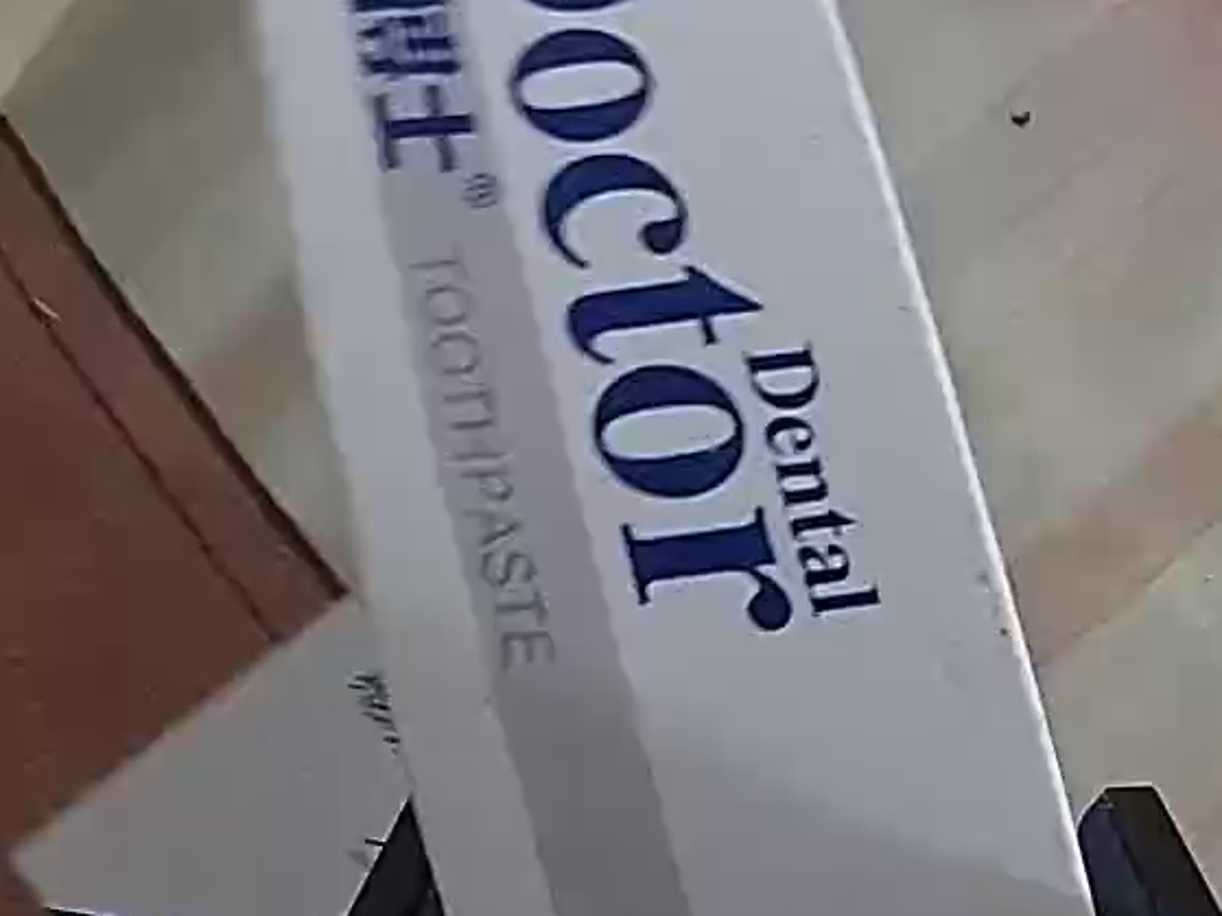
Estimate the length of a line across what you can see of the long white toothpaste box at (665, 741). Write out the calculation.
True span ≈ 4.4 cm
Edges: (420, 807), (1020, 646)
Apparent span = √((1020 - 420)² + (807 - 646)²) = 621 px
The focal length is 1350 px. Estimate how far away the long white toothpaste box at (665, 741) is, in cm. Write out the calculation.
Depth = focal length × true span / apparent span = 1350 × 4.4 / 621 = 9.6 cm
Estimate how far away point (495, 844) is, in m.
0.090
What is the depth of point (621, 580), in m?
0.092
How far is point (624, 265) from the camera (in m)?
0.095
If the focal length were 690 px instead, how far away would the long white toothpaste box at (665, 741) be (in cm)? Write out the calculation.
Depth = focal length × true span / apparent span = 690 × 4.4 / 621 = 4.9 cm
